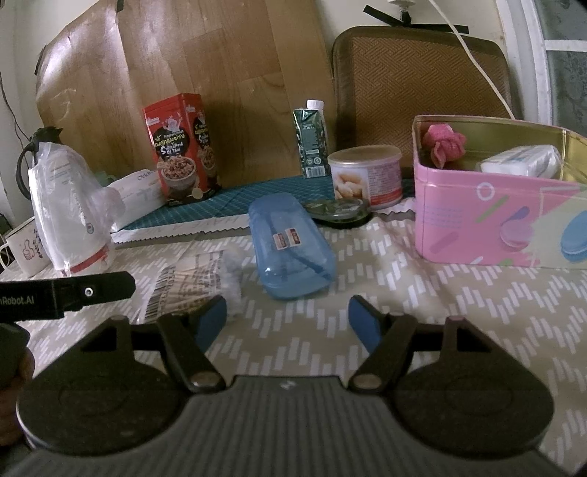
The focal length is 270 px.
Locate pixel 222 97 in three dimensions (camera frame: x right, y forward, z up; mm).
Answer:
(-123, 457, 263)

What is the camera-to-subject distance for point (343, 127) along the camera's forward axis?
1.496 ft

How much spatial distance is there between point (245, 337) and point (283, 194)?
0.495ft

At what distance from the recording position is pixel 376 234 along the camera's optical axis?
0.22 m

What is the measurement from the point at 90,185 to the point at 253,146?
12.25 inches

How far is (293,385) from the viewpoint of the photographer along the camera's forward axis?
0.186 ft

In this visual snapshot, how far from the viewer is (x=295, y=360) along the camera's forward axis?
137mm

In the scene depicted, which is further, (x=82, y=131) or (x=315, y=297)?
(x=82, y=131)

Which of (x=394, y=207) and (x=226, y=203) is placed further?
(x=226, y=203)

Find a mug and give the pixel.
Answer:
(26, 246)

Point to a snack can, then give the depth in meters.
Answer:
(363, 176), 0.262 meters

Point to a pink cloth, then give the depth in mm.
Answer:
(444, 143), 321 mm

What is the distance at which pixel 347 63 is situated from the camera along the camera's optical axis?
0.40m

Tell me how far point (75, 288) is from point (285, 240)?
13.4cm

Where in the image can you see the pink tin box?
(495, 220)

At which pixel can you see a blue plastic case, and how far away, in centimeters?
(290, 246), 17.6 centimeters

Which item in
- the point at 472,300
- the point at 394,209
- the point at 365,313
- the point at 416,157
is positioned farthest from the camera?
the point at 394,209

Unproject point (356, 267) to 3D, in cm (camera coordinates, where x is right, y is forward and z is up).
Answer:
(5.0, 19.6, -2.2)

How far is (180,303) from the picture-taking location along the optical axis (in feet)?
0.52

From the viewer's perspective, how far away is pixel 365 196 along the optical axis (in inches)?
10.69

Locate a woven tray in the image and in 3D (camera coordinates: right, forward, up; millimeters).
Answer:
(422, 81), at (229, 372, 266)

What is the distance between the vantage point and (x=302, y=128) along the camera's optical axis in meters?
0.41

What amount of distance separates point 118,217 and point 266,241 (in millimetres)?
268
